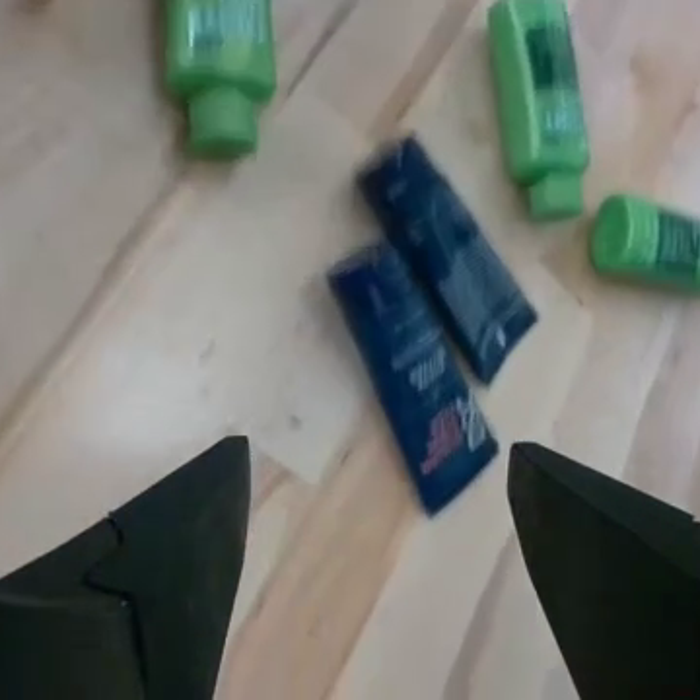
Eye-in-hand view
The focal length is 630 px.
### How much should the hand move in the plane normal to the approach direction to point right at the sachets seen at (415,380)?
2.3 cm right, then 3.2 cm down

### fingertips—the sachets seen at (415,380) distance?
12.4 cm

